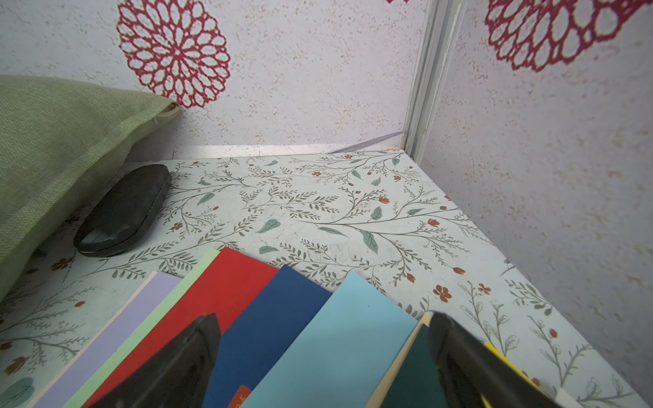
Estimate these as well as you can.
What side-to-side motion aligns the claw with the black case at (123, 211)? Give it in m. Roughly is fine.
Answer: 0.23 m to the left
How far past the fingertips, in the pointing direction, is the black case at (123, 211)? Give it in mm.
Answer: about 161 mm
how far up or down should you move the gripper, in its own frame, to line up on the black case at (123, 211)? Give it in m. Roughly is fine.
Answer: 0.04 m down
